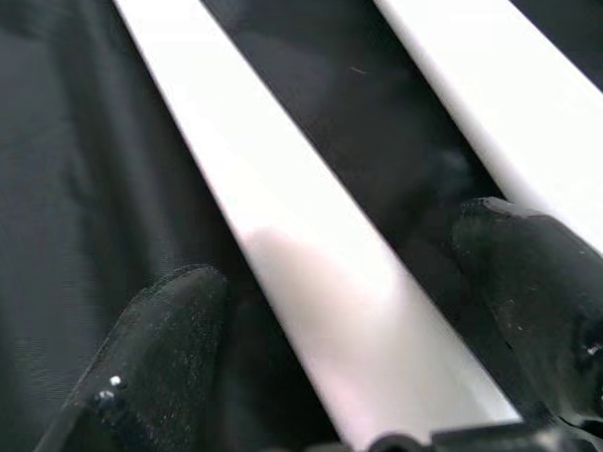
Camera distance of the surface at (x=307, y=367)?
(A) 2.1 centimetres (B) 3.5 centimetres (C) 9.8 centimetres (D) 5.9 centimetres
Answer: (C) 9.8 centimetres
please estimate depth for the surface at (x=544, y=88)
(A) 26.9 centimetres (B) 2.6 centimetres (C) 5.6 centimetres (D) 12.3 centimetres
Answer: (D) 12.3 centimetres
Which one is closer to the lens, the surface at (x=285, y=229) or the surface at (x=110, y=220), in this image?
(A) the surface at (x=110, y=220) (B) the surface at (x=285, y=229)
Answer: (B) the surface at (x=285, y=229)
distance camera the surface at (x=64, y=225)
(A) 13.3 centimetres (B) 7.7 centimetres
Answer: (A) 13.3 centimetres
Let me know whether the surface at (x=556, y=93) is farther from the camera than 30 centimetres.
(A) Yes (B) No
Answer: (B) No
